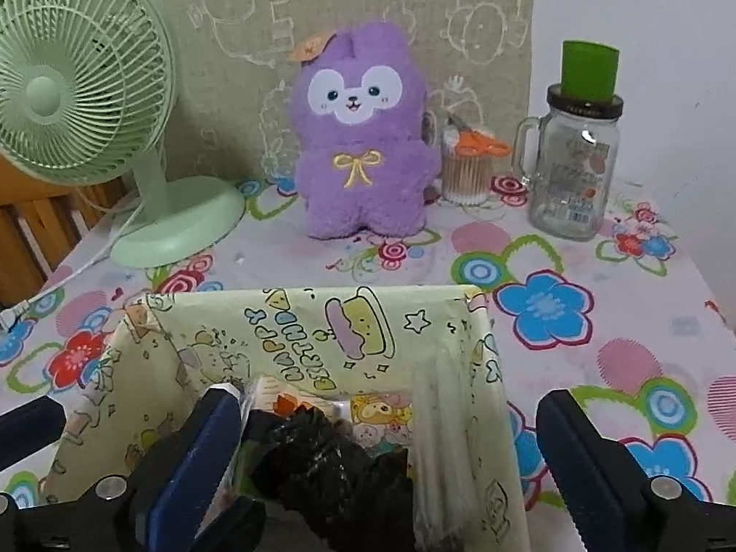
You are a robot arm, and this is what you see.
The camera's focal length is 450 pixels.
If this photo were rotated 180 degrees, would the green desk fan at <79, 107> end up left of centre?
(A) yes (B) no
(B)
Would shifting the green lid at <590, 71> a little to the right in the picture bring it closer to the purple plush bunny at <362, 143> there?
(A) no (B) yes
(A)
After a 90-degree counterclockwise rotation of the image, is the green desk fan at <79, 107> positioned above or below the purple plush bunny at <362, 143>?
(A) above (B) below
(B)
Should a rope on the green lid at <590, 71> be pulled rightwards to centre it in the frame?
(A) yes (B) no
(B)
